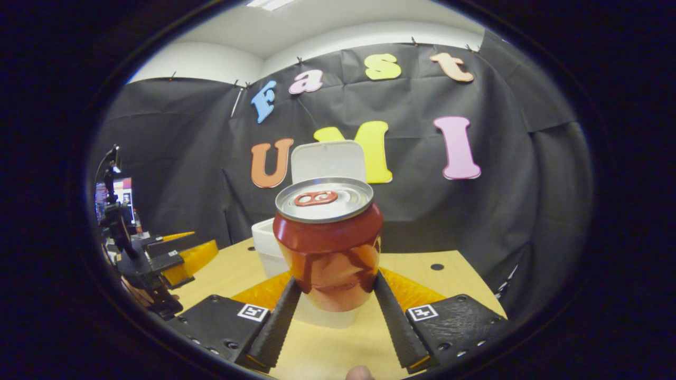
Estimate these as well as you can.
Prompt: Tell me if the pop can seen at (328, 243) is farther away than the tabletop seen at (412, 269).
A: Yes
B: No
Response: B

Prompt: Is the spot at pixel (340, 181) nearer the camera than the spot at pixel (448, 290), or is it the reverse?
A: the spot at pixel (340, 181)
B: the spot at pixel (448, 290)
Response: A

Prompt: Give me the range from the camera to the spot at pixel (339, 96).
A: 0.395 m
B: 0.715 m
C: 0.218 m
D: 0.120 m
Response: B

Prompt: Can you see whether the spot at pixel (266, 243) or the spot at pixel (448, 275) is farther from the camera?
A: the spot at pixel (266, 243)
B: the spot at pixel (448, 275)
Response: B

